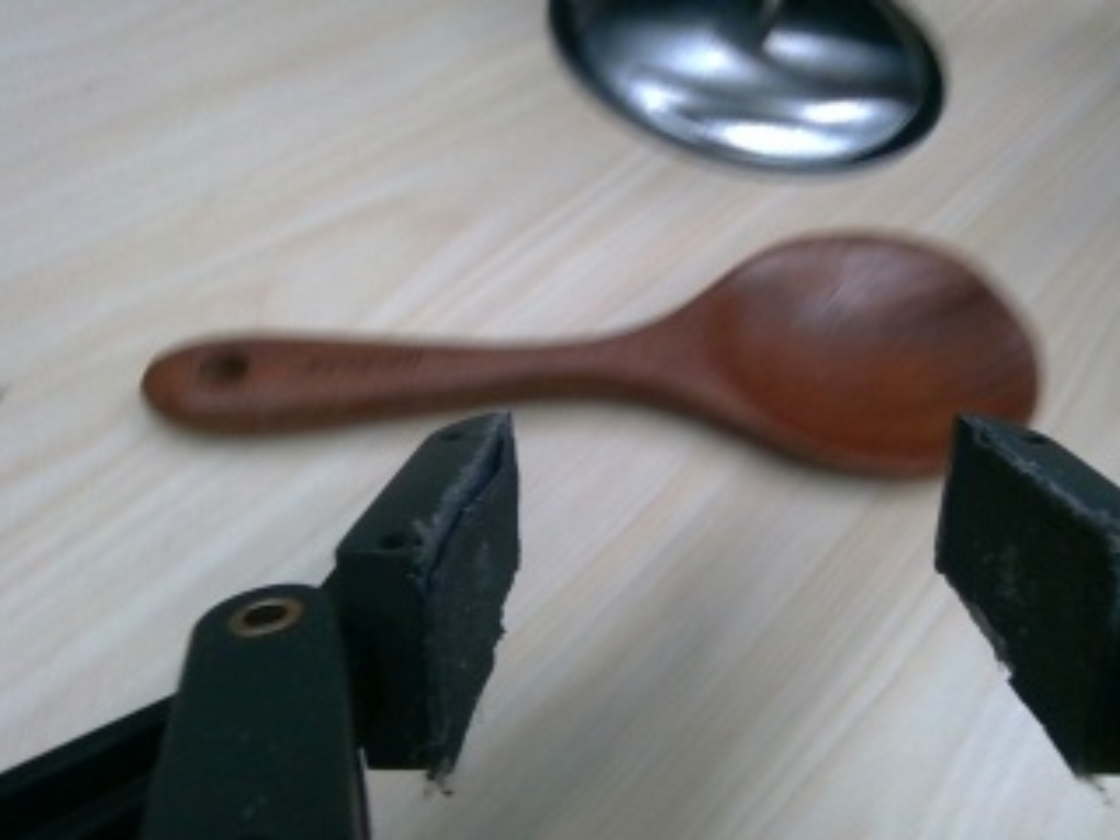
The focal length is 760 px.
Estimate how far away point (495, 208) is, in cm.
21.7
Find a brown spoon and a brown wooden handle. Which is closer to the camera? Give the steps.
Brown spoon: pixel (852, 341), depth ≈ 20.6 cm
Brown wooden handle: pixel (253, 383), depth ≈ 16.3 cm
Comparison: 16.3 < 20.6
Closer: brown wooden handle
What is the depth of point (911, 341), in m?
0.21
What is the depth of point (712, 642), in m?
0.17
